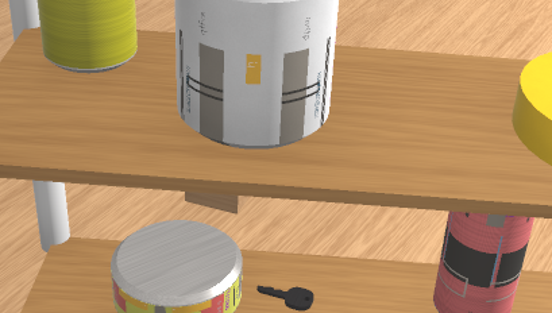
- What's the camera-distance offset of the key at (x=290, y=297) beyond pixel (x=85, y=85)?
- 0.11 m
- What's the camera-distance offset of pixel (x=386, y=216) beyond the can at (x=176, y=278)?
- 0.13 m
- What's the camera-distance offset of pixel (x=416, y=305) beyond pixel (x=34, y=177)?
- 0.17 m
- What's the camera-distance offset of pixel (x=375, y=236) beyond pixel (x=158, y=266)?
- 0.10 m
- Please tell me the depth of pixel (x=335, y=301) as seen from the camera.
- 0.61 m
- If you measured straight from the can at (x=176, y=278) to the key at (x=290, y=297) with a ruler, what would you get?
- 0.08 m
